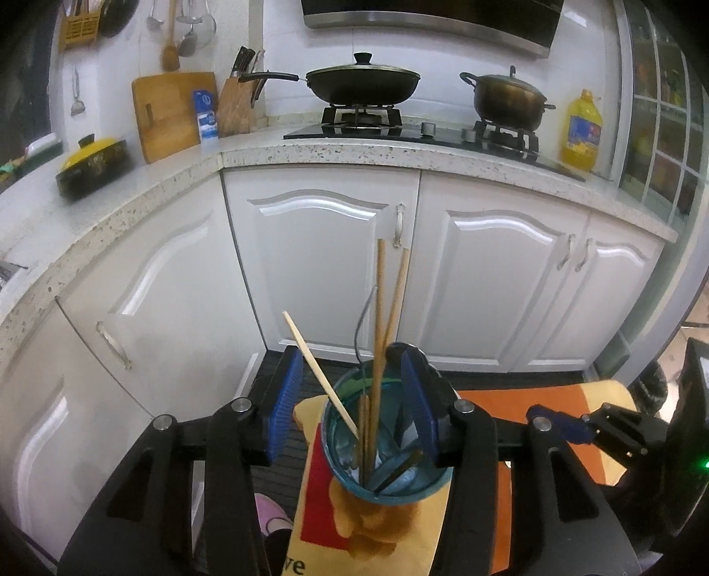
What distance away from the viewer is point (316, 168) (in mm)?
523

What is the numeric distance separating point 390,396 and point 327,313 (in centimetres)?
56.2

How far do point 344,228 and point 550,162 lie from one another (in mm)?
615

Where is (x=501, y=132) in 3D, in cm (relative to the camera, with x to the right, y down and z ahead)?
(47.7, -50.1, 66.1)

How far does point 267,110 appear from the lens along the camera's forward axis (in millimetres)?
921

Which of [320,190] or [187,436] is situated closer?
[187,436]

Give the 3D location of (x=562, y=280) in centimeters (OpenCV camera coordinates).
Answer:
(58.6, -2.9, 58.6)

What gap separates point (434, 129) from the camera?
1.722 ft

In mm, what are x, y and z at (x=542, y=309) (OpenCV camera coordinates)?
(564, 54, 660)

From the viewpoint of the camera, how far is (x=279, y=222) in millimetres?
620

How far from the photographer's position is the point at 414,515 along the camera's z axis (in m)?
0.225

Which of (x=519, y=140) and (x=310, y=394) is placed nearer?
(x=519, y=140)

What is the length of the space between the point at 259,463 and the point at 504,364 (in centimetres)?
98.8

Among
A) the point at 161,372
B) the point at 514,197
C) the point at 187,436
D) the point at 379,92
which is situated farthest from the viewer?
the point at 379,92

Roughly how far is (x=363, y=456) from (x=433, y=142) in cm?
56.6

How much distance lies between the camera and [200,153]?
1.686ft

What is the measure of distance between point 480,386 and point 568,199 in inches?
27.32

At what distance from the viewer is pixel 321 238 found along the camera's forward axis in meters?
0.634

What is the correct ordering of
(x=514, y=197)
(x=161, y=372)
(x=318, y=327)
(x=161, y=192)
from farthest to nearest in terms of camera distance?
1. (x=318, y=327)
2. (x=514, y=197)
3. (x=161, y=372)
4. (x=161, y=192)

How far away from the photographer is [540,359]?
802mm

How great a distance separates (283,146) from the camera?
48.1 centimetres

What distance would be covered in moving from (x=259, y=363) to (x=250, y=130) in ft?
2.698

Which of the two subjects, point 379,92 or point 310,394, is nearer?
point 379,92
